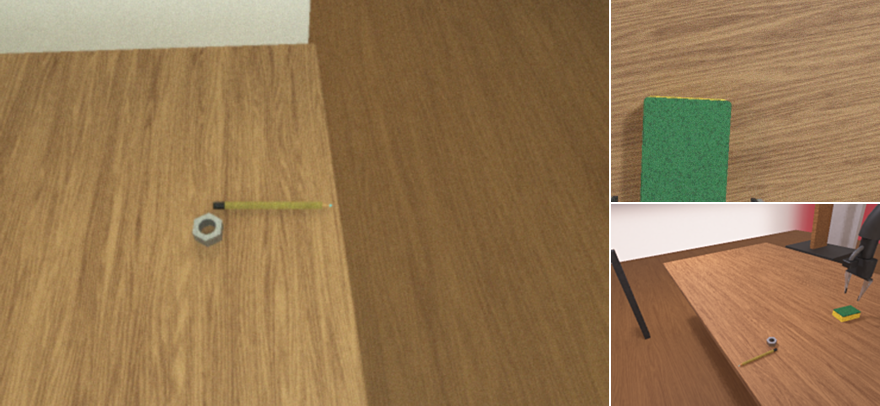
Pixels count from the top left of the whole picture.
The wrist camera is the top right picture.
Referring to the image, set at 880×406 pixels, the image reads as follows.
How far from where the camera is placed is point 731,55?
9.09 inches

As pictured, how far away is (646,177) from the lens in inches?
7.52

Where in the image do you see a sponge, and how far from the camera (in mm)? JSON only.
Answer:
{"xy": [684, 163], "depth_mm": 196}

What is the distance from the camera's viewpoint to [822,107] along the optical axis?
249mm

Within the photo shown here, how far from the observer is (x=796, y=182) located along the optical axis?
24.7cm
